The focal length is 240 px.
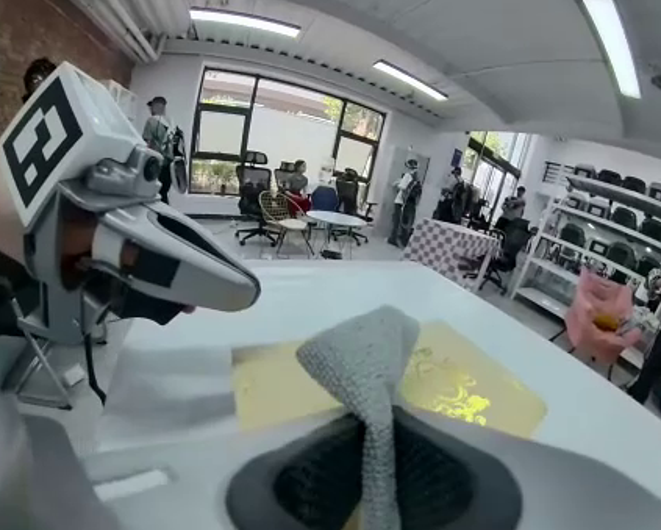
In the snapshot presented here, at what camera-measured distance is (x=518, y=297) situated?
9.326 ft

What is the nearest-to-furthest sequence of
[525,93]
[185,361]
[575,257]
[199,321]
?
1. [185,361]
2. [199,321]
3. [525,93]
4. [575,257]

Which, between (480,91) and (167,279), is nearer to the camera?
(167,279)

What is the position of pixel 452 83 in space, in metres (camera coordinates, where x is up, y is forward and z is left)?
(2.748, 2.759, -1.644)

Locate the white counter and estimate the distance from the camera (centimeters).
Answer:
(582,430), 14.0 centimeters

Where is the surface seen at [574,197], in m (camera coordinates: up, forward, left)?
(1.005, 2.075, -3.131)

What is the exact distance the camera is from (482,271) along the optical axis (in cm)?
256.1

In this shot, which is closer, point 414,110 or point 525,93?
point 525,93

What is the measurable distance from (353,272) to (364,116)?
511.0 cm

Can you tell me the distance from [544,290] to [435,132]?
417.4 cm

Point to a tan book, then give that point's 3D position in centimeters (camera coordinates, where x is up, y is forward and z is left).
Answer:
[482,386], at (-10.6, 16.2, -12.9)

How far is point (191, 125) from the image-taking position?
12.218 feet

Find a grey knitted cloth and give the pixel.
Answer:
(366, 354)

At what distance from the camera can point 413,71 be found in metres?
3.041

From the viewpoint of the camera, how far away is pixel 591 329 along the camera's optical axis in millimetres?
1188

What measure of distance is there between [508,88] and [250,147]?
14.152 ft

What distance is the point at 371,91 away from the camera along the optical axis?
13.190 ft

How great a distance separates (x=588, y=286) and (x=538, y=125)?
2.983 m

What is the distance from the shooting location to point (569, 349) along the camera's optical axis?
5.253 ft

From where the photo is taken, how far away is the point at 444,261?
2231 mm
